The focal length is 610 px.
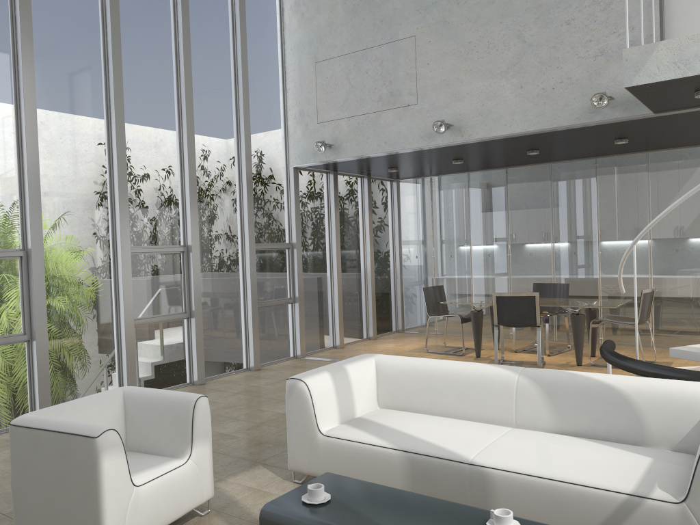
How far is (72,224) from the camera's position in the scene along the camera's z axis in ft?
19.5

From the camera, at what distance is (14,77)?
18.1ft

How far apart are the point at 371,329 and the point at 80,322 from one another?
16.5 feet

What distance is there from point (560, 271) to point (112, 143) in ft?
21.1

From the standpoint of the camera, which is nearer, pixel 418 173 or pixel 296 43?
pixel 296 43

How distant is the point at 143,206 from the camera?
6610 millimetres

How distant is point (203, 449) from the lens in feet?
11.4

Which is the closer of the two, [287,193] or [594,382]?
[594,382]

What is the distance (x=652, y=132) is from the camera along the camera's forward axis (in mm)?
6799

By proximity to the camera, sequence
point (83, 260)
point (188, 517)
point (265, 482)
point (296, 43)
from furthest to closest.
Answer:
point (296, 43) → point (83, 260) → point (265, 482) → point (188, 517)

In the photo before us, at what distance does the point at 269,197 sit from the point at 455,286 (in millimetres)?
3639

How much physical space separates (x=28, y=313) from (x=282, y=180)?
3.86m

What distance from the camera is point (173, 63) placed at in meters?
6.96

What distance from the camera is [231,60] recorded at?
769cm

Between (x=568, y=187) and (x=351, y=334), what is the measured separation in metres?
3.98

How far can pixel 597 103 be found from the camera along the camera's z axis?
5.89 metres

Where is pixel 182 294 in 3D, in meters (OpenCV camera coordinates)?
(-1.93, 0.37, 7.01)

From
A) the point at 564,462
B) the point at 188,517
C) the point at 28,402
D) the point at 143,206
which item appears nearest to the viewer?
the point at 564,462

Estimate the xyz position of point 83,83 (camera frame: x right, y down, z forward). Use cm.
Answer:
(-266, -179, 607)

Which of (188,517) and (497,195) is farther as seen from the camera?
(497,195)

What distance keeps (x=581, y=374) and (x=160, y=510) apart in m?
2.51

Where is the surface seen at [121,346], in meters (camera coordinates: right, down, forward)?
(-2.38, 0.87, 6.31)

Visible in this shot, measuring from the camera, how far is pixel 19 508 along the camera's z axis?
310 centimetres
